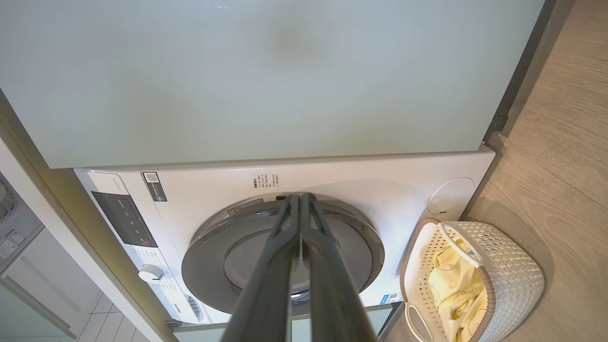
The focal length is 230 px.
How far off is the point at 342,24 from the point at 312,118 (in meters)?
0.133

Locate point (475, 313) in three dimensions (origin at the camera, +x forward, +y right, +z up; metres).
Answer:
(0.429, 0.331, -0.272)

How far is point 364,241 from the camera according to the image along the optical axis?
498 mm

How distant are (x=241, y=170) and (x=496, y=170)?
0.534m

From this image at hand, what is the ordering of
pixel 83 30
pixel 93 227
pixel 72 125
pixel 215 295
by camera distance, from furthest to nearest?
pixel 215 295, pixel 93 227, pixel 72 125, pixel 83 30

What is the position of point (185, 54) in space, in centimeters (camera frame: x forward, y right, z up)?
(29.3, -15.0, 14.9)

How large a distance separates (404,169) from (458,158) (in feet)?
0.365

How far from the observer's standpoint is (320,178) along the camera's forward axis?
43.0cm

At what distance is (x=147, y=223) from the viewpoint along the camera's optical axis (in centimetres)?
43.9

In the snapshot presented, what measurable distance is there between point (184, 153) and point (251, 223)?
0.178 m

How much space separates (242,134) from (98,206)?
31.6cm

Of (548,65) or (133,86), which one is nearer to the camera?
(133,86)

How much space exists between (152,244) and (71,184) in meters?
0.182

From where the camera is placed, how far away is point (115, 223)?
44.3 centimetres

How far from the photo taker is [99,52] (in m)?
0.275

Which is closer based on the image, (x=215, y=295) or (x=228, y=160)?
(x=228, y=160)

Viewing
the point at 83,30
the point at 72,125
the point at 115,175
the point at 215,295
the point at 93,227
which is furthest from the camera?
the point at 215,295

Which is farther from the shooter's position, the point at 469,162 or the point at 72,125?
the point at 469,162

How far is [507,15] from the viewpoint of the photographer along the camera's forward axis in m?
0.317

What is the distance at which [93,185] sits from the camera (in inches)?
15.35

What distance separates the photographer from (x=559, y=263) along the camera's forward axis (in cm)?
36.9

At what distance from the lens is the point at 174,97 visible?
318 millimetres

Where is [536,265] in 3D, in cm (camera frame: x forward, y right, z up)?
(39.9, 42.5, -17.2)
